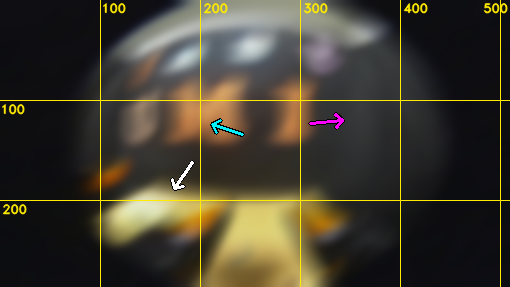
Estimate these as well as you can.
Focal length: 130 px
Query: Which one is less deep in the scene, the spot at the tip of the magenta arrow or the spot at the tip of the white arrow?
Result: spot at the tip of the magenta arrow
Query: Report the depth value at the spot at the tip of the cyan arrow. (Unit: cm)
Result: 56.4
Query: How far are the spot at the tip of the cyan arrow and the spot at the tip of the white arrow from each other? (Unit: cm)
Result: 54.7
